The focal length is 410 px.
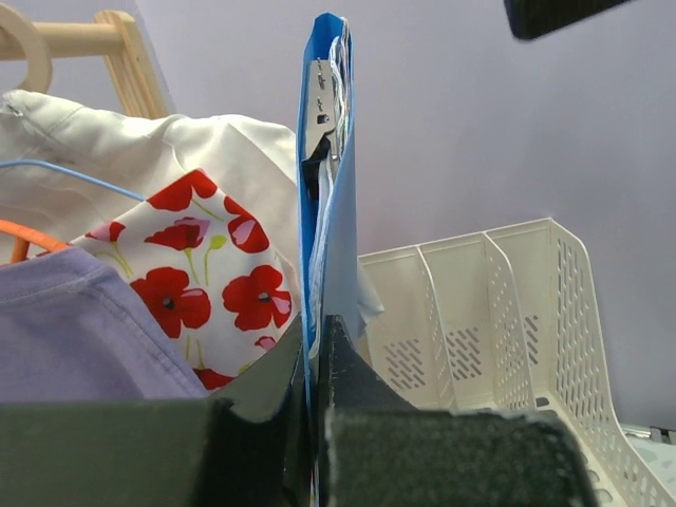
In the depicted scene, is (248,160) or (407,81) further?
(407,81)

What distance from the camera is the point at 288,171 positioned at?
35.3 cm

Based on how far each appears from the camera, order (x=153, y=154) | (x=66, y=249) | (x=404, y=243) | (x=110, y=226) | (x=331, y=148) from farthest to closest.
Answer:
1. (x=404, y=243)
2. (x=153, y=154)
3. (x=110, y=226)
4. (x=66, y=249)
5. (x=331, y=148)

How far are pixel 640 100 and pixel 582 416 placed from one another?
364mm

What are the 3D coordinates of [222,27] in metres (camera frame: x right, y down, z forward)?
(-0.168, -0.313, 0.558)

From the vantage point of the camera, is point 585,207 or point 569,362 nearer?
point 585,207

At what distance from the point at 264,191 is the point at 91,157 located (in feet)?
0.449

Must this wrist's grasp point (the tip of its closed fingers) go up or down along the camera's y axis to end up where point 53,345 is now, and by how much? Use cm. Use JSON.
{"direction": "down", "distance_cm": 3.0}

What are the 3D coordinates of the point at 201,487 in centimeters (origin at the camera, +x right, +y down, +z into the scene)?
(-1.1, 1.8, 3.2)

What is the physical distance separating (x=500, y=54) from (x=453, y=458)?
1.616 ft

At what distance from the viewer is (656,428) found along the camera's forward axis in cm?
53.7

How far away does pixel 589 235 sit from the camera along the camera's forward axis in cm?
47.8

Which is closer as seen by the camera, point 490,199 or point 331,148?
point 331,148

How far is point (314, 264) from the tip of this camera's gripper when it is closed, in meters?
0.038

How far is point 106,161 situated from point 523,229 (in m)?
0.440

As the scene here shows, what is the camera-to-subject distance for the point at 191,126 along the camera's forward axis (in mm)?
352

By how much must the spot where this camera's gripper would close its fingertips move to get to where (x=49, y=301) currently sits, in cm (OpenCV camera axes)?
(-16.0, 0.1, 8.3)

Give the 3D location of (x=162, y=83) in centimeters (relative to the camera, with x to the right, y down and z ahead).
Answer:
(-28.4, -26.9, 63.5)

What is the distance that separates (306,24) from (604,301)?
0.504 m

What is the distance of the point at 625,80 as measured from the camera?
0.404m

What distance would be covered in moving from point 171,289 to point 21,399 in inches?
4.59

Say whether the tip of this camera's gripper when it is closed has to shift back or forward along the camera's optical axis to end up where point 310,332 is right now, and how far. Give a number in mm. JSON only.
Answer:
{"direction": "back", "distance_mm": 33}

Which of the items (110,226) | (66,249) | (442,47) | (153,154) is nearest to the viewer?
(66,249)

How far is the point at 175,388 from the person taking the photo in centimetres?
25.7

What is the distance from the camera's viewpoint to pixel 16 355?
9.42 inches

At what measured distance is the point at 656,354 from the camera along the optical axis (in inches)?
19.92

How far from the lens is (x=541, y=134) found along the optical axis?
45.4 cm
